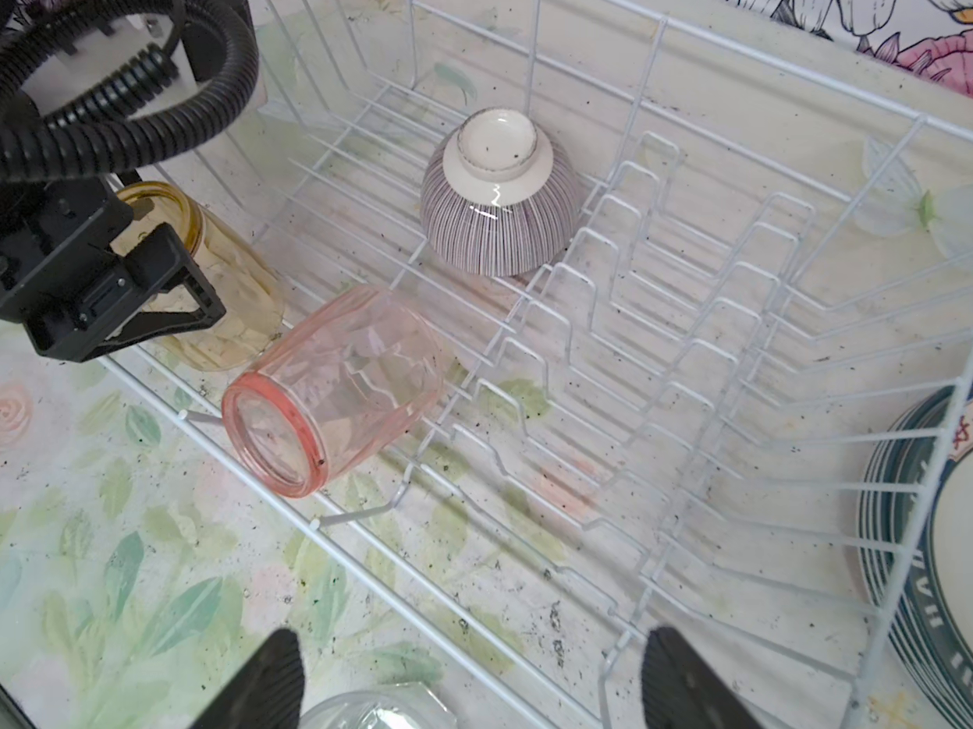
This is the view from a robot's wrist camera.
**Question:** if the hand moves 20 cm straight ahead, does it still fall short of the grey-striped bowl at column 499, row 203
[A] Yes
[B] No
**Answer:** A

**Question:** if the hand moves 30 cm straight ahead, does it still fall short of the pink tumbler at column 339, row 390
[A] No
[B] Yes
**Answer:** A

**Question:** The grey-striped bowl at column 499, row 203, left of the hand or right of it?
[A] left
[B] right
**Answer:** B

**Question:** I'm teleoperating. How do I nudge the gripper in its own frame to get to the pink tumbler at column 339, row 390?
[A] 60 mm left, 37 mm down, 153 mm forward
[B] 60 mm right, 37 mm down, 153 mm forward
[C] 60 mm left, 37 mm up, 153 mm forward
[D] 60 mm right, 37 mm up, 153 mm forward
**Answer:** A

